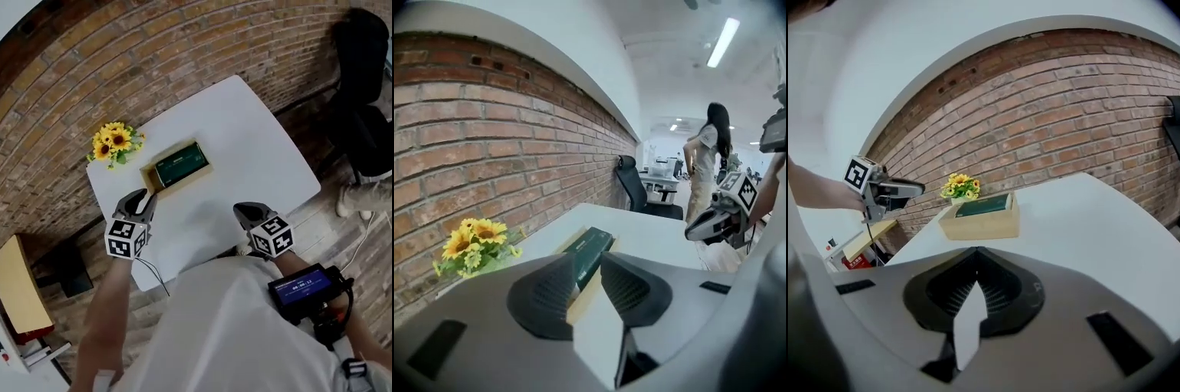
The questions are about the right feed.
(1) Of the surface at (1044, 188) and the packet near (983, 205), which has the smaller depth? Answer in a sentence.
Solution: Of the surface at (1044, 188) and the packet near (983, 205), the shallower in depth is the packet near (983, 205).
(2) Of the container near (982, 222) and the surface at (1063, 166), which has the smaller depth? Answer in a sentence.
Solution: Of the container near (982, 222) and the surface at (1063, 166), the shallower in depth is the container near (982, 222).
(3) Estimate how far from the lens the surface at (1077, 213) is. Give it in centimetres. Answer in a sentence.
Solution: The surface at (1077, 213) appears at a camera distance of 26.3 cm.
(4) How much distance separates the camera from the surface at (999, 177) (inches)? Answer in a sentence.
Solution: The surface at (999, 177) lies at roughly 22.5 in from the camera.
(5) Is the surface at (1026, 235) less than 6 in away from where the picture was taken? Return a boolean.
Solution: False
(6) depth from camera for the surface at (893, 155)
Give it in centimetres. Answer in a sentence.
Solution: The camera is separated from the surface at (893, 155) by 70.9 cm.
